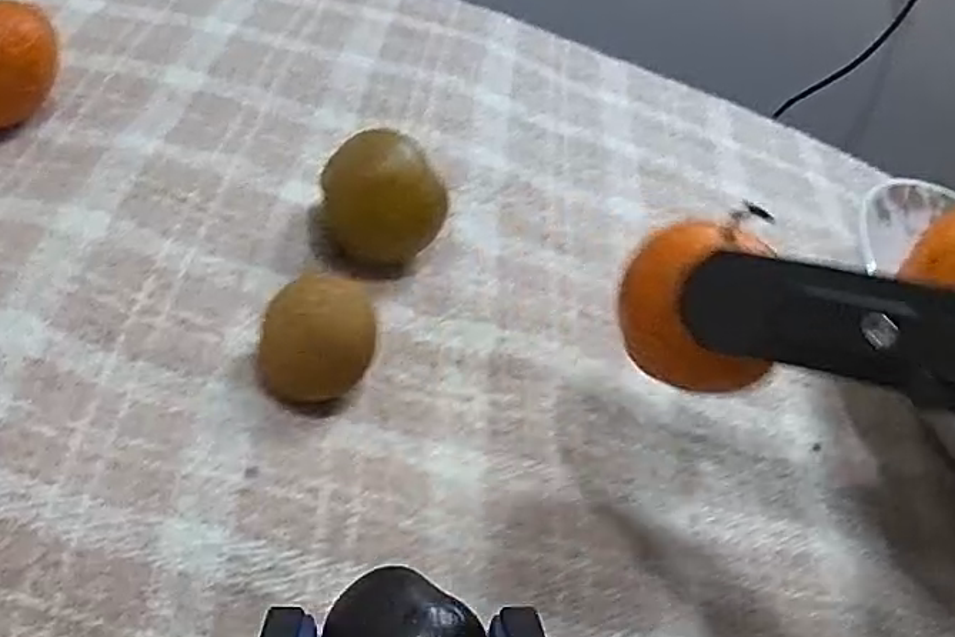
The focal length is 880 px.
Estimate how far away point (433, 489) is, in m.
0.18
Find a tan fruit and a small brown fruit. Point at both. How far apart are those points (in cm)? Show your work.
Tan fruit: pixel (384, 196), depth ~ 20.4 cm
Small brown fruit: pixel (320, 332), depth ~ 17.3 cm
Difference in the image plane ~ 3.7 cm
Depth difference = 20.4 - 17.3 = 3.1 cm
Straight-line distance = sqrt(difference in the image plane**2 + depth difference**2) = sqrt(3.7**2 + 3.1**2) = 4.8 cm
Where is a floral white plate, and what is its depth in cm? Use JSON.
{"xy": [900, 209], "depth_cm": 27.3}
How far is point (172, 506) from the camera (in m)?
0.15
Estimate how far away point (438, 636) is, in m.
0.11
